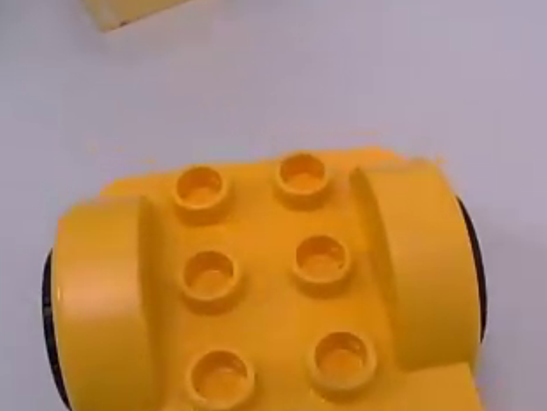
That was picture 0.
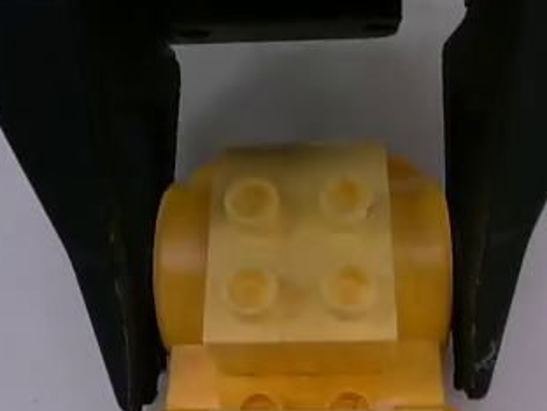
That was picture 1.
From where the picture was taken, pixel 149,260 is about 13 cm away.
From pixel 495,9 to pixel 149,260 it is 7 cm.
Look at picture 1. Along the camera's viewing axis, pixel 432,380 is 12 cm out.
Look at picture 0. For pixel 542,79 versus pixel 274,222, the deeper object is pixel 542,79.
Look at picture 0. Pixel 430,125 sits 15 cm from the camera.
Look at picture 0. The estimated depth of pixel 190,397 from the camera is 9 cm.
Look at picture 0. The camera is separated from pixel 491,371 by 11 cm.
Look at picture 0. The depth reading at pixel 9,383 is 12 cm.
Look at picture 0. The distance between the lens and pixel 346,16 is 17 cm.
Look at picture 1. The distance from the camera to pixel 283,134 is 18 cm.
